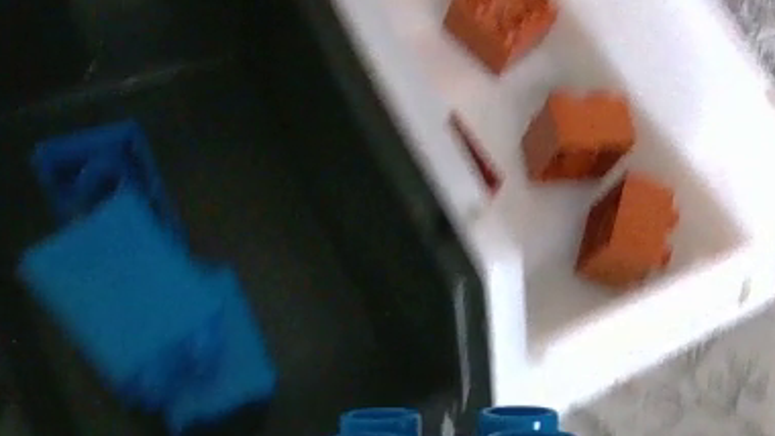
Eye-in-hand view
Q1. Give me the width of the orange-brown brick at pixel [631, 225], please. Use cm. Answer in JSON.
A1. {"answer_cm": 3.1}

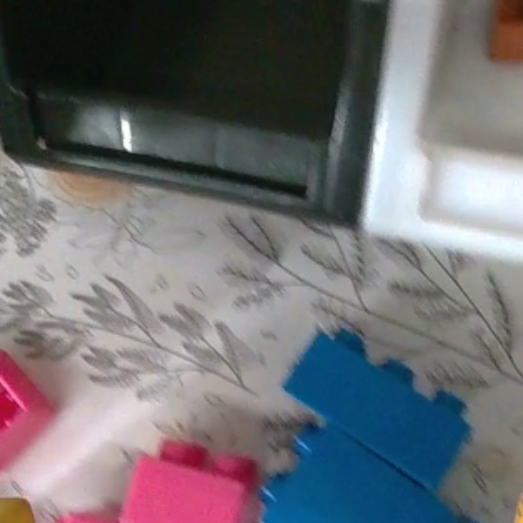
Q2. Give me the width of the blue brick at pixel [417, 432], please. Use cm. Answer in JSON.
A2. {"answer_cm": 2.4}

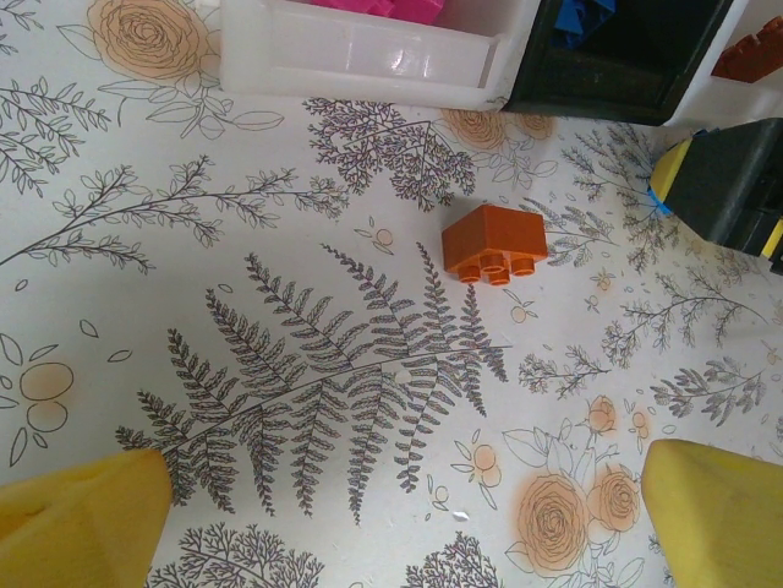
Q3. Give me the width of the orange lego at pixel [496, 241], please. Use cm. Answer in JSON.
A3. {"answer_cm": 4.3}

